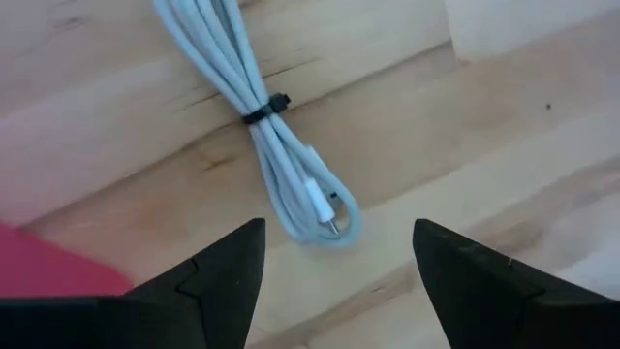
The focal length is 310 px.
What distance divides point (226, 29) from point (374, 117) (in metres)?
0.066

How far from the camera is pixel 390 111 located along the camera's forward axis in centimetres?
13.3

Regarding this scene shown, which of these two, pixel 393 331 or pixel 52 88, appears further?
pixel 393 331

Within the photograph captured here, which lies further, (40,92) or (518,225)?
(518,225)

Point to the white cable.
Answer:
[274, 145]

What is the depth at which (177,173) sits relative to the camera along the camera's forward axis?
0.122 m

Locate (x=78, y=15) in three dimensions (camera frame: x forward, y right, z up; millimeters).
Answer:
(101, -76, 53)

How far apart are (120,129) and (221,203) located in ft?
0.150

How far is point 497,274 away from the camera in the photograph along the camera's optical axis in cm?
6.6

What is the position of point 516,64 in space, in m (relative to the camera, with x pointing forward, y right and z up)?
(0.138, 0.091, 0.050)

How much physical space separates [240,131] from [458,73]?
9.5 cm

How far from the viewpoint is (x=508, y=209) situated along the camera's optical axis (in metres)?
0.162

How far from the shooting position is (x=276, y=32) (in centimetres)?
11.5

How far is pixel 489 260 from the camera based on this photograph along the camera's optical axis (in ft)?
0.240

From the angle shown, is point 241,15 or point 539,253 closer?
point 241,15

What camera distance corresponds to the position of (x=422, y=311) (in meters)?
0.170

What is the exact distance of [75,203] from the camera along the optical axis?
117 mm

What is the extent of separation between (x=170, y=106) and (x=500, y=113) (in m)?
0.142
